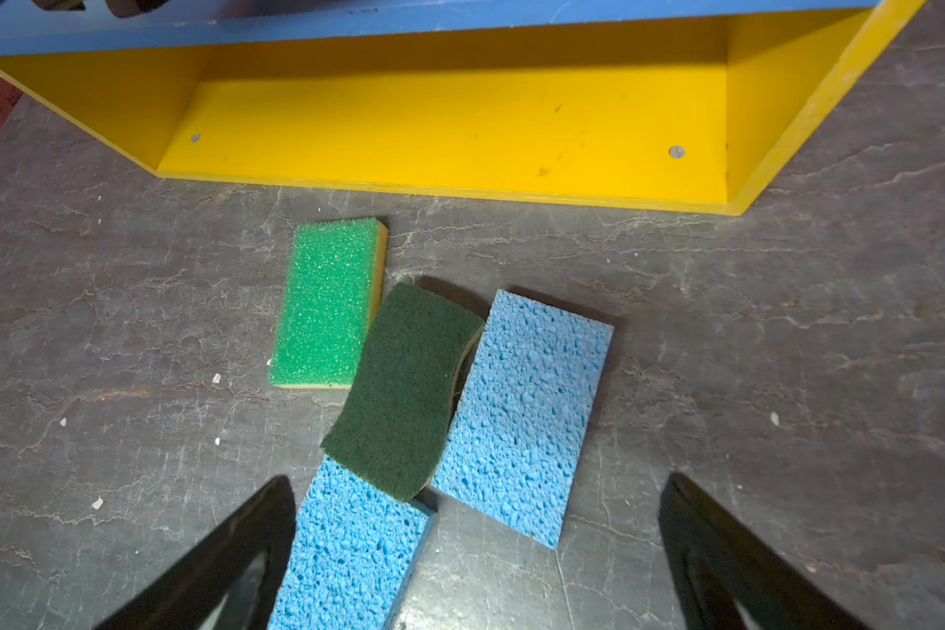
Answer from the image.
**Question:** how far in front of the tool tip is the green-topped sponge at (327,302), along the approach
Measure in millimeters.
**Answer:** Around 172 mm forward.

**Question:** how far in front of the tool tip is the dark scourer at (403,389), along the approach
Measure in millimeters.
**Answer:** Around 117 mm forward.

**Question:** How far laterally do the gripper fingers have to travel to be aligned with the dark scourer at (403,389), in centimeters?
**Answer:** 3.9 cm to the left, roughly.

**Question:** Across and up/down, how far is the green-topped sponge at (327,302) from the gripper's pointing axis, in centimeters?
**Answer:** The gripper should go 9.8 cm to the left and 4.2 cm down.

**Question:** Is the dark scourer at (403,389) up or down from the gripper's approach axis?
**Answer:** For pointing at the dark scourer at (403,389), the required vertical shift in the tool frame is down.

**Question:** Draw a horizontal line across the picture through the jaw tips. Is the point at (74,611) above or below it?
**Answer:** The point at (74,611) appears below the jaw tips in the picture.

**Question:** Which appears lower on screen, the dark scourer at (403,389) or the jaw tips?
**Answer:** The jaw tips are lower in the 2D image.

